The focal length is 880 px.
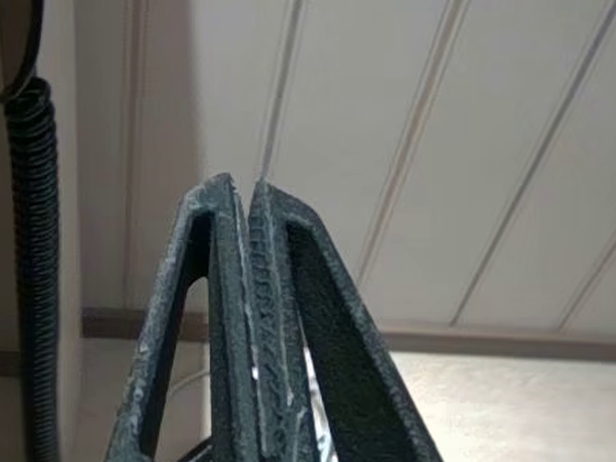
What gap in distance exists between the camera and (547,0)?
770 mm

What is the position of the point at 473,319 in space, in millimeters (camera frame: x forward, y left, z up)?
(1118, -196, -108)

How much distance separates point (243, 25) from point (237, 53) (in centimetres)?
3.1

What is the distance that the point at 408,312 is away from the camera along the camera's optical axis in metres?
1.101

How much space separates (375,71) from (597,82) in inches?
7.92

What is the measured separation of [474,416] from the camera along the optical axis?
1.072 meters

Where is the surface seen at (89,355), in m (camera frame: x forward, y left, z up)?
(1.034, 0.267, -0.150)

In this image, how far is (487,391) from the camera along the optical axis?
1.097 m

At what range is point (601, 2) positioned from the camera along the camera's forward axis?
774 millimetres

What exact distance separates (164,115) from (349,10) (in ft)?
0.655

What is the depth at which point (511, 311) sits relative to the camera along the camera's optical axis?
111.1 centimetres

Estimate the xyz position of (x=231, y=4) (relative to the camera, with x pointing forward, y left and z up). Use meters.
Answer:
(0.741, 0.068, 0.191)

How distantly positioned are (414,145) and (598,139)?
0.570 ft

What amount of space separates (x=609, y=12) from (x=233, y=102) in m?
0.329

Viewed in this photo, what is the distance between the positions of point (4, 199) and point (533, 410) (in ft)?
2.191

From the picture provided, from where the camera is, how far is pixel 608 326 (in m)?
1.140

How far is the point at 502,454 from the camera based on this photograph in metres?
1.050

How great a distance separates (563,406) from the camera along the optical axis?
1.108 m
